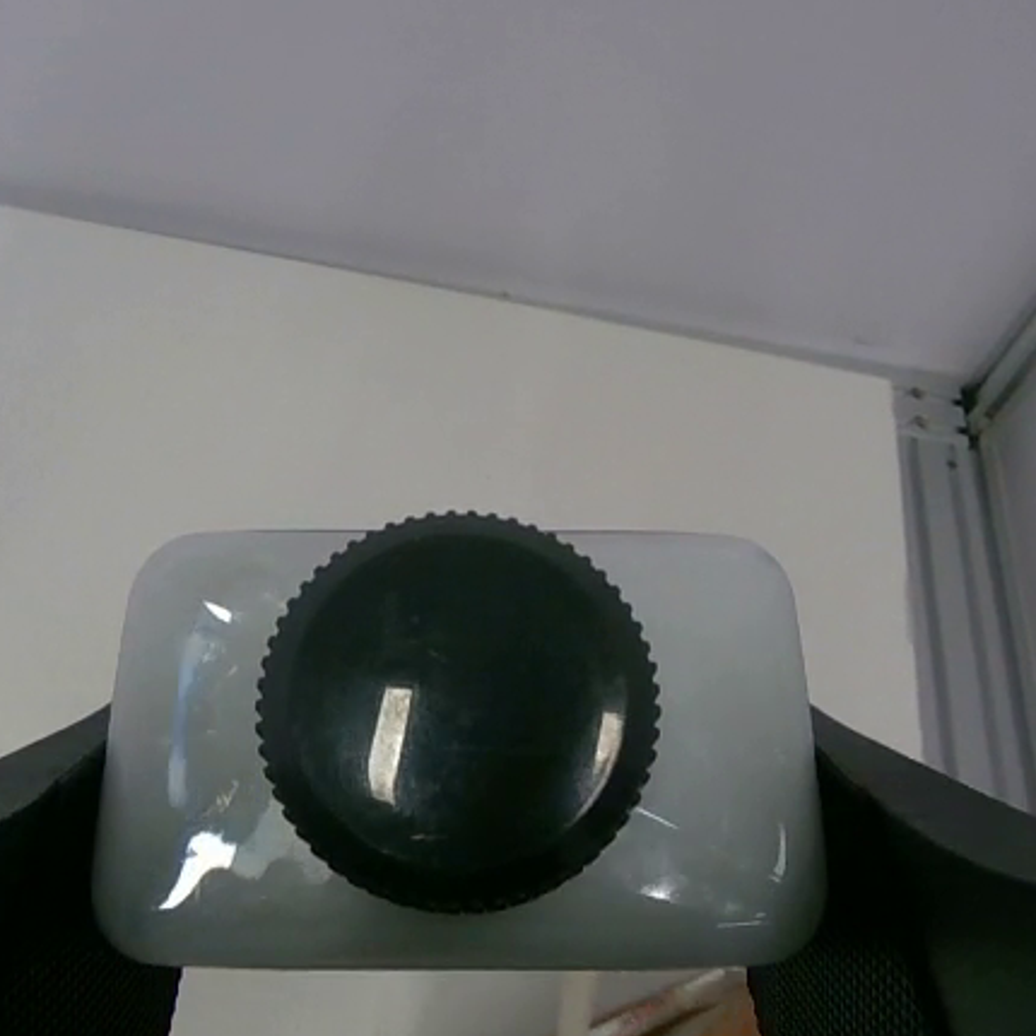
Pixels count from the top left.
With the gripper opened to 2 centimeters, will the black cap fit between the fingers?
A: Yes
B: No
Answer: B
What depth would a depth sensor at the camera report for the black cap?
A: 8.1 centimeters
B: 17.8 centimeters
Answer: A
